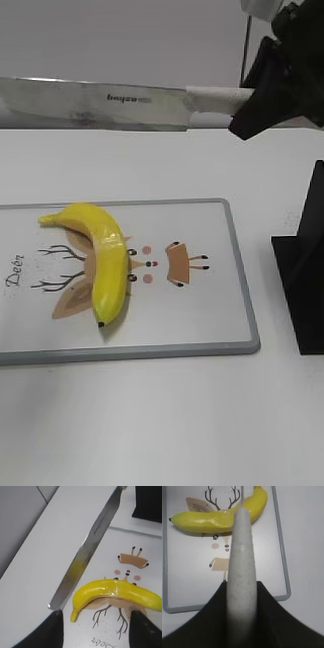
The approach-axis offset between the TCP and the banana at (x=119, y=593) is 22.4 centimetres.
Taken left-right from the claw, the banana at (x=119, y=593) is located 4.6 centimetres right.
